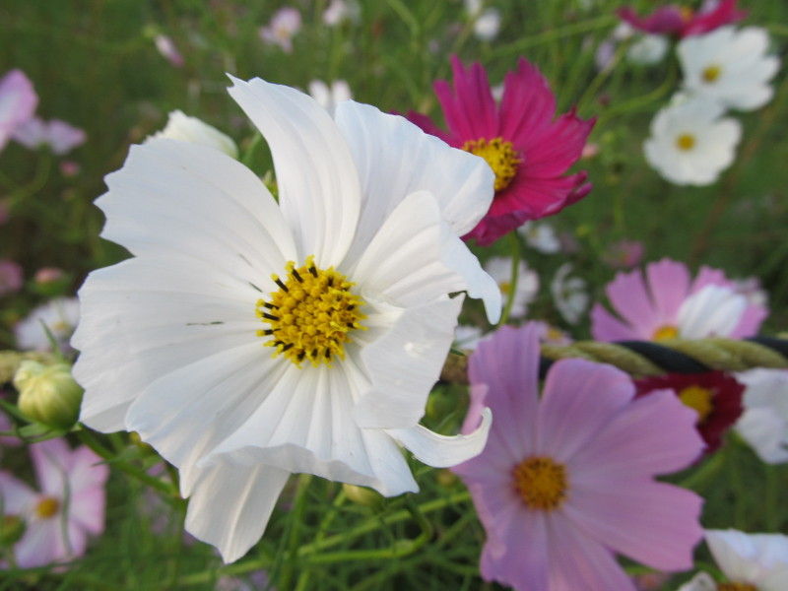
[request] What's the depth of pixel (217, 252) in this frame? (in inches) Roughly is fine.
[reply] I'd say 7 inches.
[request] Any idea how far the pale pink cosmos flower seen at (674, 305) is from the white flower petal seen at (305, 167)? (in inches) Roughly is fine.
[reply] About 8 inches, straight-line.
[request] Distance from camera to the flower disc florets seen at (310, 313): does it exceed 4 inches? Reply YES or NO.
[reply] YES
[request] Which of the pale pink cosmos flower seen at (674, 305) and the white flower petal seen at (305, 167) is at the greater distance from the camera?
[reply] The pale pink cosmos flower is the more distant one.
[request] Which is farther away in this picture, pixel (526, 124) or pixel (403, 150)?
[reply] Pixel (526, 124) is the farther one.
[request] Distance of pixel (380, 124) from the lens? (in inches) Roughly is fine.
[reply] About 7 inches from the camera.
